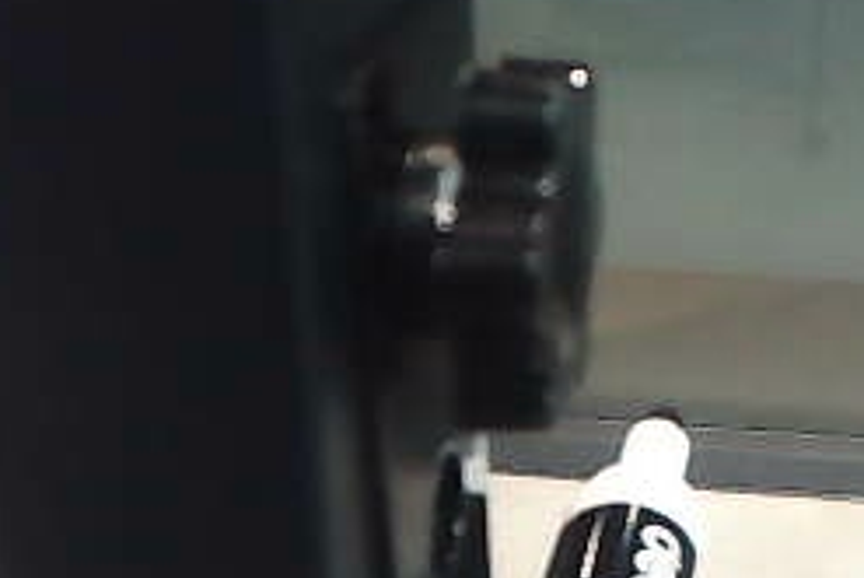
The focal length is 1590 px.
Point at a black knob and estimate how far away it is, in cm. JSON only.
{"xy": [498, 197], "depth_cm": 8.4}
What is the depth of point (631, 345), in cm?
159.7
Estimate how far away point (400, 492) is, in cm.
9.2
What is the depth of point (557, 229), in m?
0.09
